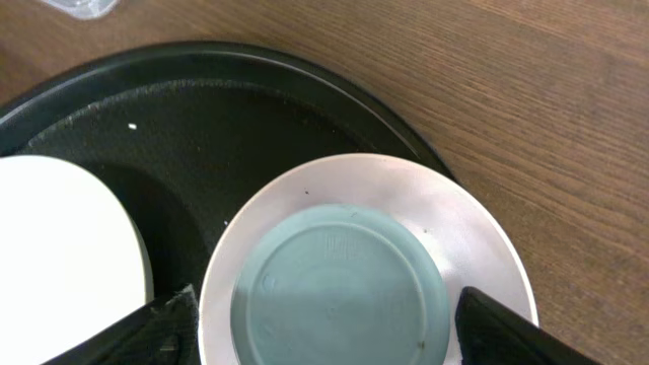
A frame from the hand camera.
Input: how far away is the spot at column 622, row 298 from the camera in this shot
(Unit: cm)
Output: 15.4cm
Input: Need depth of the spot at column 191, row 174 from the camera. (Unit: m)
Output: 0.201m
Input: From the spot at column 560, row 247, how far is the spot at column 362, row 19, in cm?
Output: 18.2cm
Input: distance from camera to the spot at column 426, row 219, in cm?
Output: 13.3cm
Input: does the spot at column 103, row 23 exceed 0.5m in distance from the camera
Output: No
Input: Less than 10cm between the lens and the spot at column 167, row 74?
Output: No
